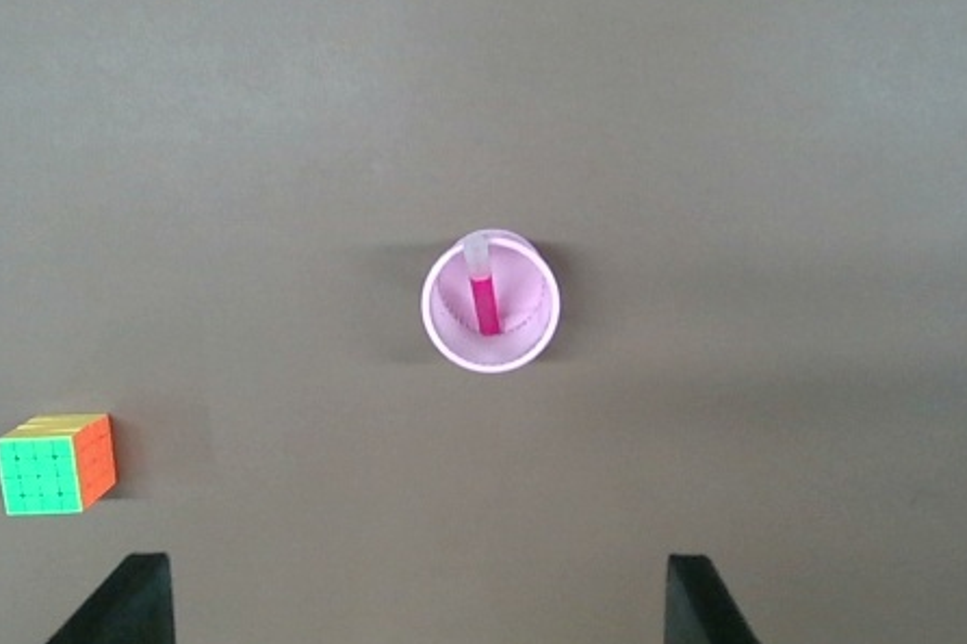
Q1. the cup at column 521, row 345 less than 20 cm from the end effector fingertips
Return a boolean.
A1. False

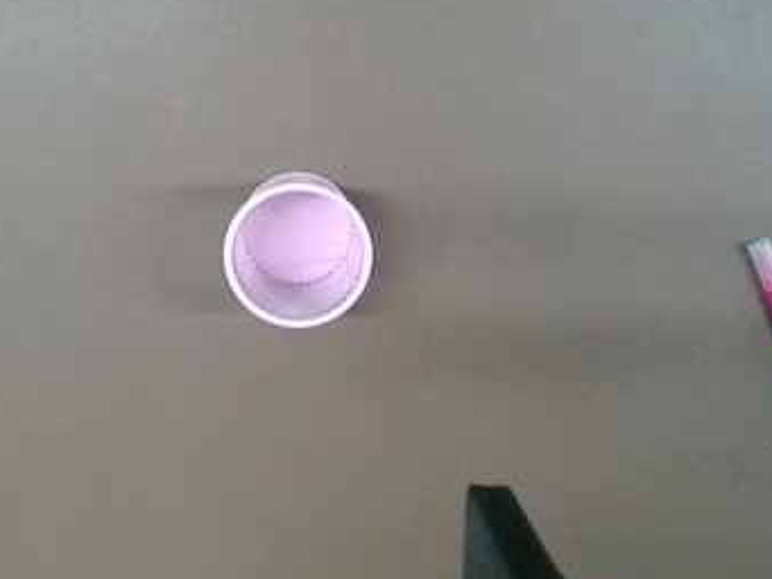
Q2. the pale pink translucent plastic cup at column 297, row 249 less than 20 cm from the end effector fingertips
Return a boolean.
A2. False

